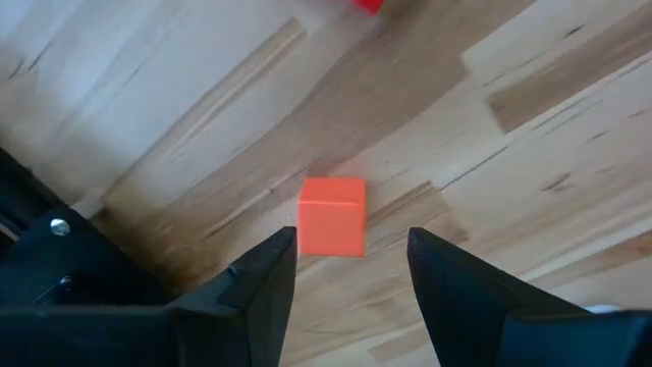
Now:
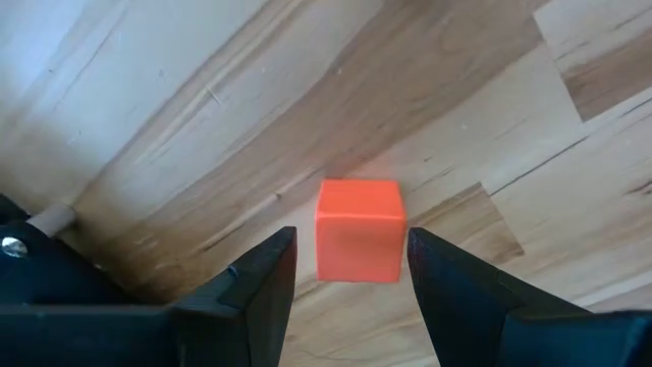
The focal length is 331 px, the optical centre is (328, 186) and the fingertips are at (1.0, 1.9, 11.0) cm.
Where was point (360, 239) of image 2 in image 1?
[333, 219]
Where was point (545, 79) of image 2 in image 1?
[472, 102]
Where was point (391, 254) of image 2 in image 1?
[359, 233]
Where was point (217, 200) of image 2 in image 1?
[222, 193]
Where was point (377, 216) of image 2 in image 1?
[345, 202]
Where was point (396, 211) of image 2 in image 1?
[360, 199]
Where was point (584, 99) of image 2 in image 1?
[503, 117]
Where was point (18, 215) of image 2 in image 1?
[59, 204]
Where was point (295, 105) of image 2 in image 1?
[285, 119]
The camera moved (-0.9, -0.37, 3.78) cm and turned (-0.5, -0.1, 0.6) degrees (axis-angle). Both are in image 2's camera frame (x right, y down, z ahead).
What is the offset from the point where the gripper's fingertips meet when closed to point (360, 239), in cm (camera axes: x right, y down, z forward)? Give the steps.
Match in image 1: (333, 219)
Lens distortion: small
Without the rotation = (333, 219) rotated by (0.5, 0.1, -0.6) degrees = (334, 216)
Parallax in x = 334 - 360 = -26 px
Pixels from centre = 334 - 328 = 6 px
Depth = (focal length · move right - pixels from centre · move ahead) / parallax = (331 · (-0.9) - 6 · 3.78) / (-26) = (-297.9 - 22.68) / (-26) = -320.58 / (-26) = 12.3 cm
Right of the camera = (x - centre x) · depth / focal length = (360 - 328) · 12.3 / 331 = 1.2 cm
Down from the camera = (y - centre y) · depth / focal length = (239 - 186) · 12.3 / 331 = 2.0 cm
Offset = (right, down, depth) - fingertips = (1.2, 2.0, 12.3) - (1.0, 1.9, 11.0) = (0.2, 0.1, 1.3) cm
Between the fingers? maybe
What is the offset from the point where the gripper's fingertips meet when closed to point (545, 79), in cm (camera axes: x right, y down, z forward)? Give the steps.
Match in image 1: (472, 102)
Lens distortion: small
Without the rotation = (472, 102) rotated by (0.5, 0.1, -0.6) degrees = (472, 97)
Parallax in x = 472 - 545 = -73 px
Pixels from centre = 472 - 328 = 144 px
Depth = (focal length · move right - pixels from centre · move ahead) / parallax = (331 · (-0.9) - 144 · 3.78) / (-73) = (-297.9 - 544.32) / (-73) = -842.22 / (-73) = 11.5 cm
Right of the camera ≈ 7.7 cm
Down from the camera ≈ -3.8 cm
Offset = (right, down, depth) - fingertips = (7.7, -3.8, 11.5) - (1.0, 1.9, 11.0) = (6.7, -5.7, 0.5) cm
Between the fingers? no
